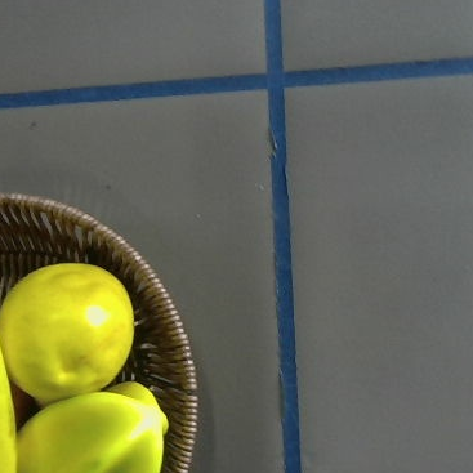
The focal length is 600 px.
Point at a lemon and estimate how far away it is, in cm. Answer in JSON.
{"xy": [65, 318], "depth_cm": 29.6}
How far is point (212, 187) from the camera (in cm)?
37.1
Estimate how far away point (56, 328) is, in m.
0.295
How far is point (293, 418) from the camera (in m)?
0.359
